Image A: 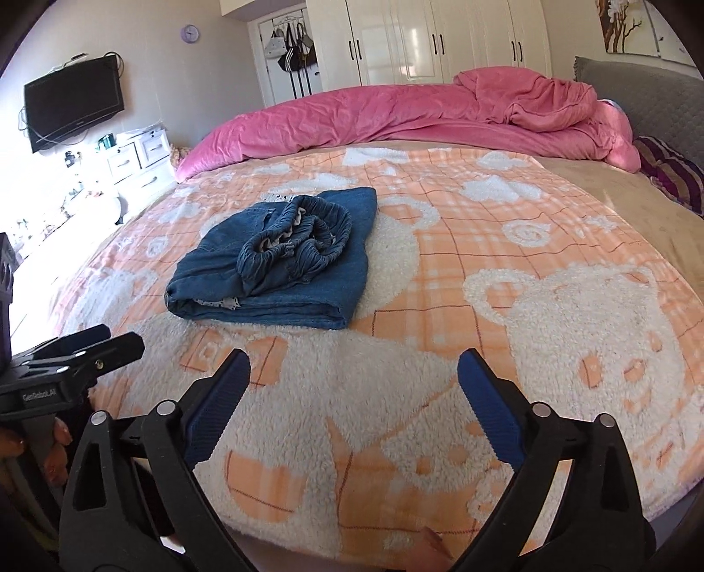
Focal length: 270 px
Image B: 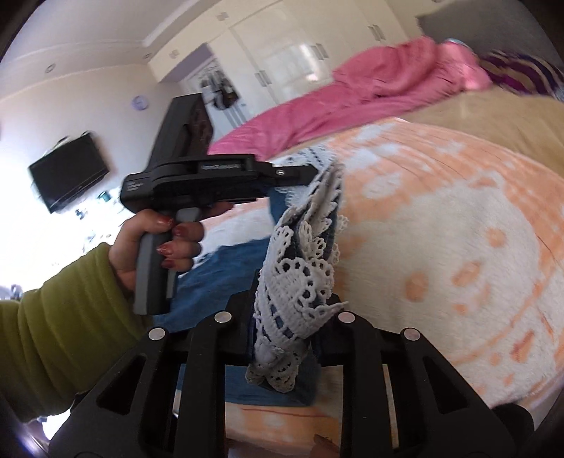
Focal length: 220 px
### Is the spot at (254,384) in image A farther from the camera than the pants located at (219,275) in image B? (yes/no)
no

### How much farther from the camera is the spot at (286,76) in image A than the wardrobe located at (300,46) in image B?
0.657 m

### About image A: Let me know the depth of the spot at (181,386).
about 0.177 m

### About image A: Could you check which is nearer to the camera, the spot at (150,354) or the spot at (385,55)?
the spot at (150,354)

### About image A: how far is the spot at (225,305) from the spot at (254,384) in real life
about 0.089 m

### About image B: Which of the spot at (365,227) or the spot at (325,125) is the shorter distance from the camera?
the spot at (365,227)

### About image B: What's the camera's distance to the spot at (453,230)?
about 0.157 m

